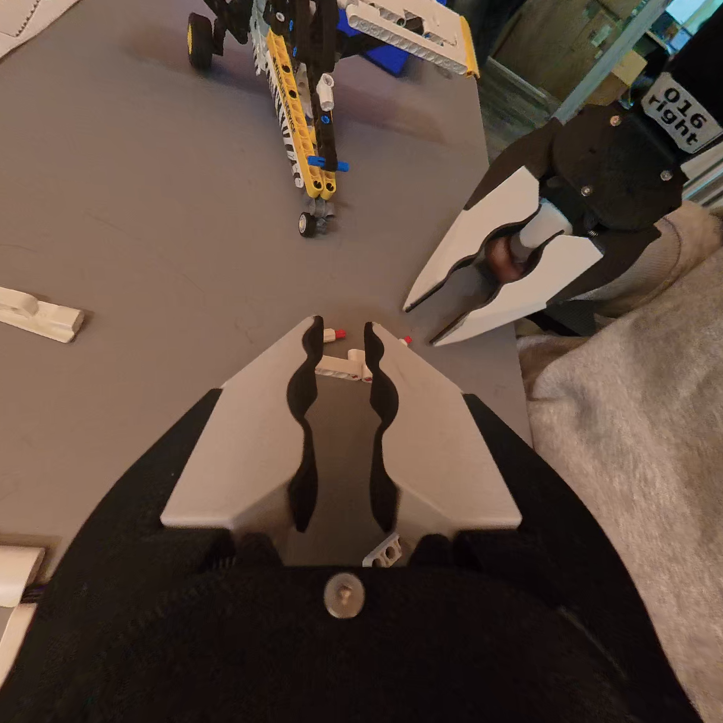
Please report how much more distance separates the camera from the spot at (509, 25) than from the spot at (276, 20). Use a full sentence.
=> The spot at (509, 25) sits deeper in the scene than the spot at (276, 20), by 319.7 centimetres.
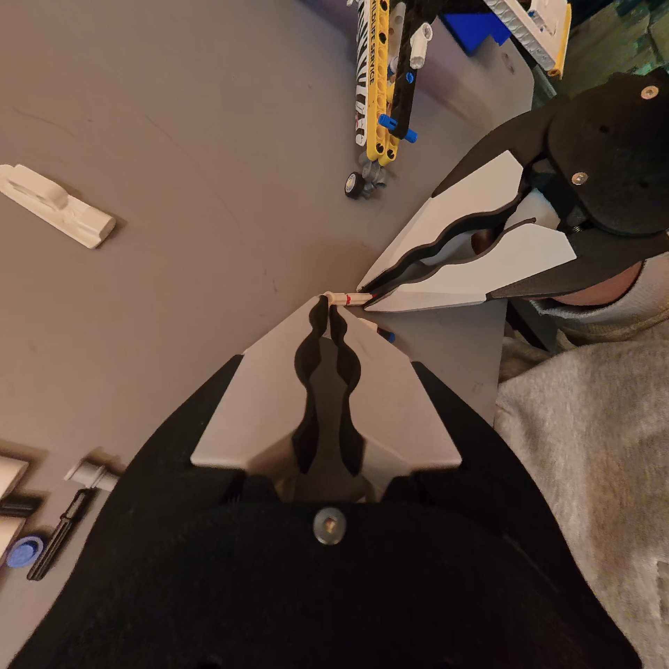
Please report how much more distance separates the camera from the spot at (584, 335) than from the spot at (469, 377). Use a full sentence.
=> The spot at (584, 335) sits deeper in the scene than the spot at (469, 377), by 3.7 centimetres.
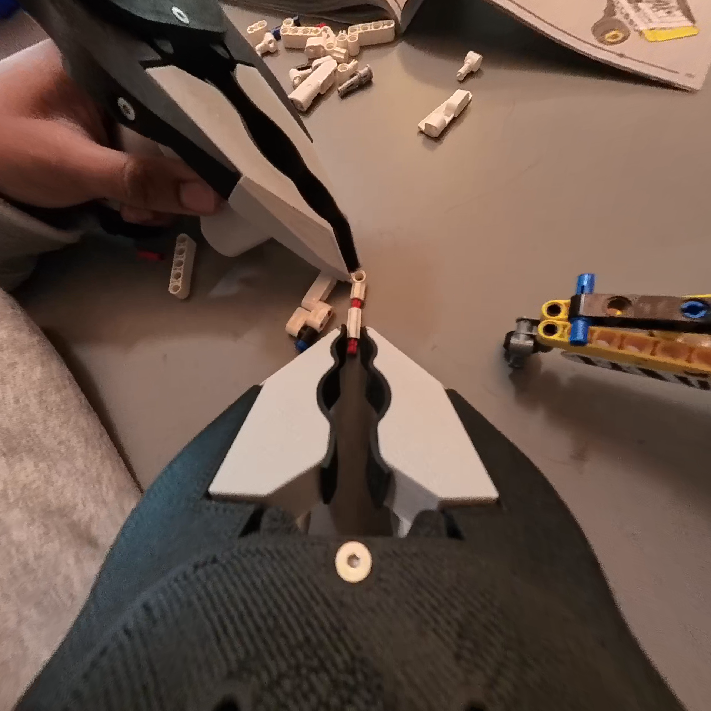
Please report how much more distance separates the camera from the spot at (348, 523) than from the spot at (417, 408). Use a full sentence.
=> The spot at (348, 523) sits deeper in the scene than the spot at (417, 408), by 4.9 centimetres.
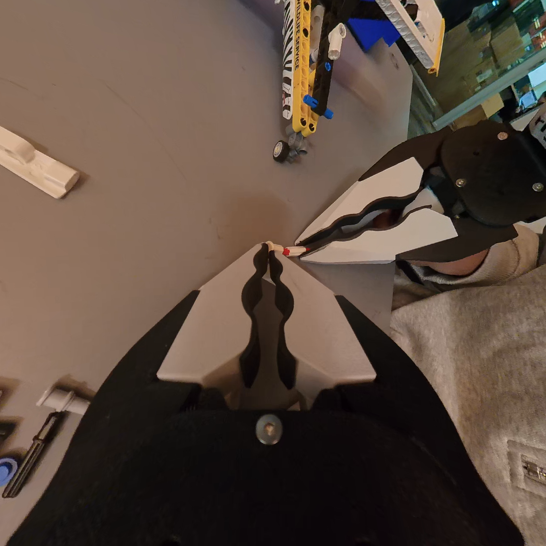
Please report how much more distance separates the camera from the spot at (370, 314) than from the spot at (72, 153). Use a full sentence.
=> The spot at (370, 314) sits deeper in the scene than the spot at (72, 153), by 10.7 centimetres.
